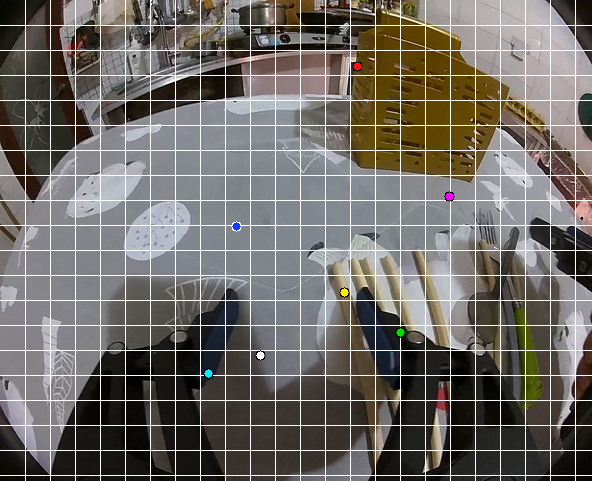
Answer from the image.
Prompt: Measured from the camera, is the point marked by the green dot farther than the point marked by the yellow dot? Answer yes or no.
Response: No.

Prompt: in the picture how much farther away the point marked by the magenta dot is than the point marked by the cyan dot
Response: 4.9 inches.

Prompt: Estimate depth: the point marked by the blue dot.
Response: 6.4 inches.

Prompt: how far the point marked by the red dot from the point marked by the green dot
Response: 9.2 inches.

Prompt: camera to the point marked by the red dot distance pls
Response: 7.1 inches.

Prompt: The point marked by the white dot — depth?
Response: 4.3 inches.

